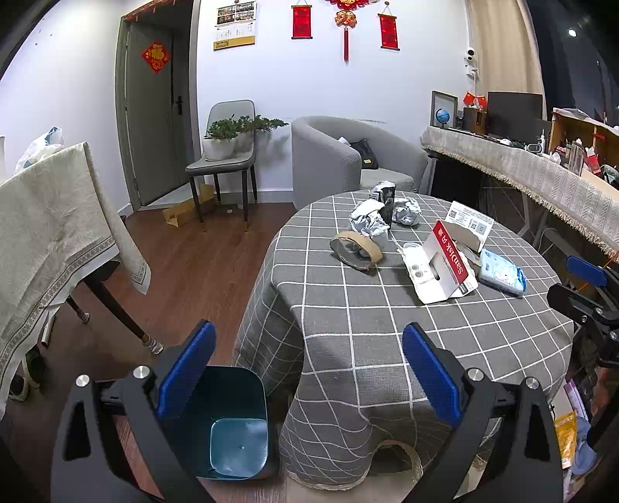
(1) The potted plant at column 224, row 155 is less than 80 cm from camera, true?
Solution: No
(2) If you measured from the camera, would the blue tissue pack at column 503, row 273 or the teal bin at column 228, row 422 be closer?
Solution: The blue tissue pack
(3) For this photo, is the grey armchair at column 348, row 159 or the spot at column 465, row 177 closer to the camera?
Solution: The grey armchair at column 348, row 159
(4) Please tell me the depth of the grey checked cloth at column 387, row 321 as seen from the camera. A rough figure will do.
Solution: About 20 cm
